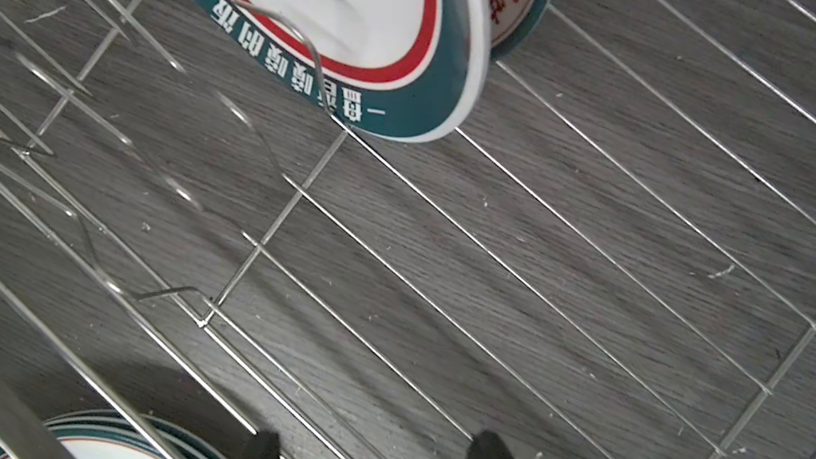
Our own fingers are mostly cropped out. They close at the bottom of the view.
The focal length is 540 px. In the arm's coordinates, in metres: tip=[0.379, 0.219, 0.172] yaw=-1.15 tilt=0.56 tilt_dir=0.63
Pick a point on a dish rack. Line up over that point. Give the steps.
Dish rack: pixel (640, 196)
Spot straight below the gripper: (417, 293)
Offset right in the picture ≈ 0.102 m
Offset up in the picture ≈ 0.042 m
Picture right, in the arm's axes = (cos(yaw), sin(yaw)) = (cos(-1.15), sin(-1.15)) = (0.408, -0.913)
Picture up, in the arm's axes = (-sin(yaw), cos(yaw)) = (0.913, 0.408)
Move = offset right × picture right + offset up × picture up = 0.102 × (0.408, -0.913) + 0.042 × (0.913, 0.408) = (0.080, -0.076) m
Goal = tip + move = (0.379, 0.219) + (0.080, -0.076) = (0.459, 0.143) m
Distance to move = √(0.080² + (-0.076)²) = 0.110 m
Lined up already (within 0.02 m)? 0.110 ≥ 0.02, so no
